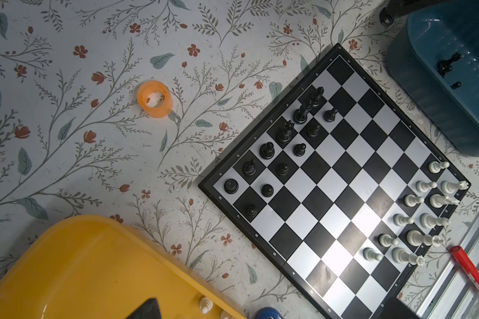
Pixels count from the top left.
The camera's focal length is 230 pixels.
Question: Which horizontal direction does the board near <334, 202> take toward the white chessman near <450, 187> in this image, right or left? Answer in JSON.
Answer: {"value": "right"}

Question: Toward the yellow tray near <92, 268>: must the white chessman shift left or right in the frame? Answer in JSON.
Answer: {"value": "left"}

Question: Does a forward move of 20 inches take the gripper's fingertips past the board near <334, 202>? Answer in JSON.
Answer: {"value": true}

Question: If the robot picked up the board near <334, 202>, which way would it have to carry it in the image to reach the yellow tray near <92, 268>, down or up? Answer in JSON.
Answer: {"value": "down"}

Question: Which vertical direction in the frame gets the yellow tray near <92, 268> over to the white chessman? Answer in JSON.
Answer: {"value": "up"}

